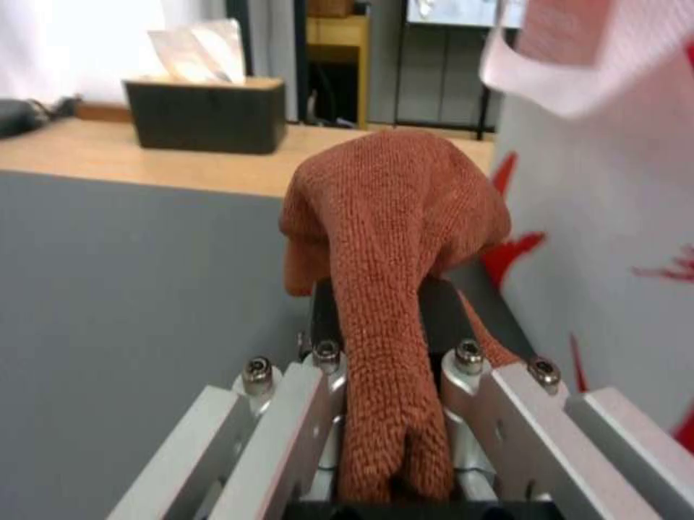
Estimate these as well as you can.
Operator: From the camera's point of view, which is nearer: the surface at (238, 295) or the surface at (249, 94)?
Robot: The surface at (238, 295)
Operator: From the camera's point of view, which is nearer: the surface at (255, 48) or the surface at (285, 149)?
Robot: The surface at (285, 149)
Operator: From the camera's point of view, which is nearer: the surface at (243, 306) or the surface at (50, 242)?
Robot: The surface at (243, 306)
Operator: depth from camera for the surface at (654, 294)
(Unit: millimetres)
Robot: 163 mm
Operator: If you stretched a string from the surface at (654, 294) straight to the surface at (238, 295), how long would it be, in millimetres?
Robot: 287 mm
